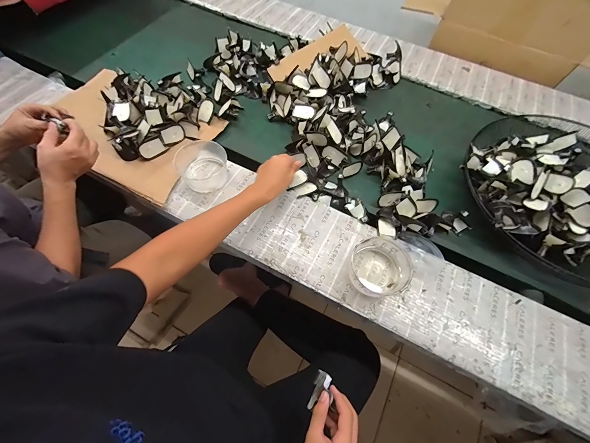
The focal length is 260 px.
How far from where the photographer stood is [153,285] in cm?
37.5

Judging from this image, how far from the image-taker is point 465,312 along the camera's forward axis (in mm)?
544

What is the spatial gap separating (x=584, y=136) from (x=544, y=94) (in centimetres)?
20.5

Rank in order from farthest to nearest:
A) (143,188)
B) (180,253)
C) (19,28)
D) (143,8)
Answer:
(143,8) → (19,28) → (143,188) → (180,253)

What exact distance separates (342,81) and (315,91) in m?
0.089

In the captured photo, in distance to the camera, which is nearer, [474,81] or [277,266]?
[277,266]

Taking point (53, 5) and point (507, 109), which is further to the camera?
point (53, 5)

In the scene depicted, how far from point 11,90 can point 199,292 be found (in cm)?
101.4

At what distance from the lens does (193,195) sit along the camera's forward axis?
2.094 ft

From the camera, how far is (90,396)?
0.237 meters

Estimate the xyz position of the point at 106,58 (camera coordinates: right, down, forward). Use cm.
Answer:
(-65.5, -56.7, 92.1)

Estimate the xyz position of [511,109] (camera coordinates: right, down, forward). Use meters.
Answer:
(0.695, -0.360, 0.850)

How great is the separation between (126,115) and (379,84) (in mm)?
770

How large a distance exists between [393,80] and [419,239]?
0.578 meters

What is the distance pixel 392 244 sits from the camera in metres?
0.550

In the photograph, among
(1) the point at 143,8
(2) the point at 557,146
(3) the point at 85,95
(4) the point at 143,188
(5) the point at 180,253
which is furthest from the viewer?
(1) the point at 143,8

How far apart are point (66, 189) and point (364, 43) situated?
1.043 m

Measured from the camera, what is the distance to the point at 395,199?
659 millimetres

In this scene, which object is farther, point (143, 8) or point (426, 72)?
point (143, 8)

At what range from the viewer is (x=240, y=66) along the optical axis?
2.784 ft

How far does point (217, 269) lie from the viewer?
3.122ft

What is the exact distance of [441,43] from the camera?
3.224 ft

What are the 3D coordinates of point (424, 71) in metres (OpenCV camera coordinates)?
(0.454, -0.524, 0.926)
